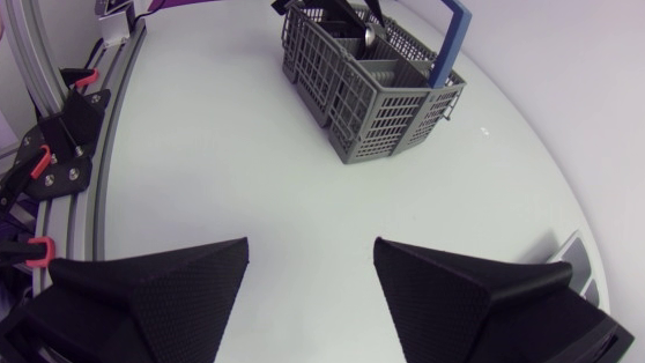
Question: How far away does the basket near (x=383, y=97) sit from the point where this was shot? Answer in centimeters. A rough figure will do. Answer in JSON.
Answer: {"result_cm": 22}

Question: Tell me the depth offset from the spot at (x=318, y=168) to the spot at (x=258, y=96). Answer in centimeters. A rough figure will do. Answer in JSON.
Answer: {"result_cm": 5}

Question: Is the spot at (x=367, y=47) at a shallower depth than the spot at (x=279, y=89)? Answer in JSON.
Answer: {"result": true}

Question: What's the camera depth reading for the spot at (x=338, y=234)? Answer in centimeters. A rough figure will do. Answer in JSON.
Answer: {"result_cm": 26}

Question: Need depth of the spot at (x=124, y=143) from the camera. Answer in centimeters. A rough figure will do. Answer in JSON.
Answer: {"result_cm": 26}

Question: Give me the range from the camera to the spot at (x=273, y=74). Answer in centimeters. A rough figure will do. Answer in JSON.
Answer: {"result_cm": 39}

